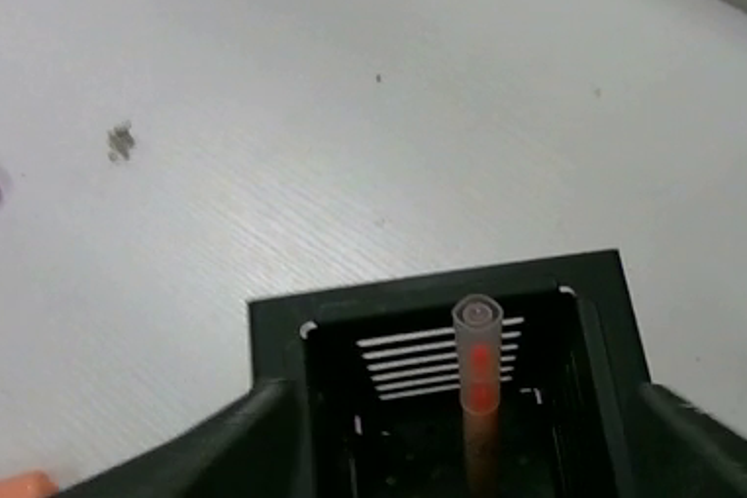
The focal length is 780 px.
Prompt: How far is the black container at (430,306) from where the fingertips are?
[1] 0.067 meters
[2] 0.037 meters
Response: 1

